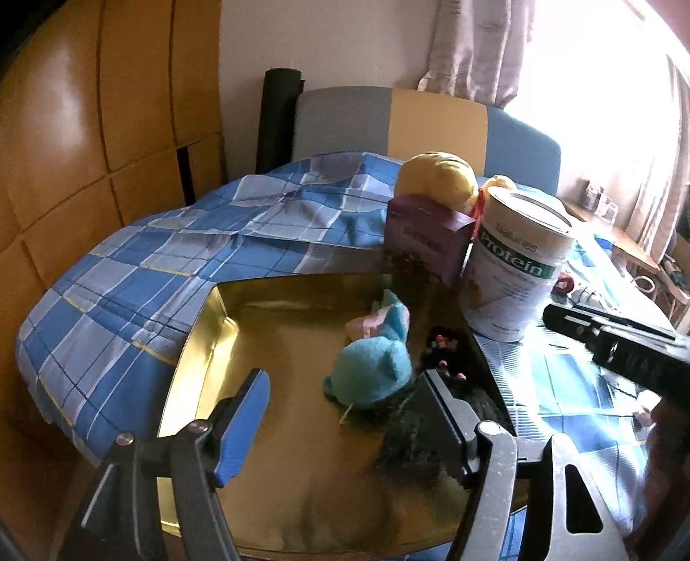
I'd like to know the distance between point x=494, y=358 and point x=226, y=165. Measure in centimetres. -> 148.2 centimetres
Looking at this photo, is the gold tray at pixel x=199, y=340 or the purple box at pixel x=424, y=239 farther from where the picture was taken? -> the purple box
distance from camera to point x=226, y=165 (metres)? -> 1.278 metres
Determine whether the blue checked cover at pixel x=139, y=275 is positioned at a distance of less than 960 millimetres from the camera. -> yep
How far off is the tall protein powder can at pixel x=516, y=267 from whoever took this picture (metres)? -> 0.246 metres
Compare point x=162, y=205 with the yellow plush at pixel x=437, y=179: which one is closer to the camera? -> the yellow plush at pixel x=437, y=179
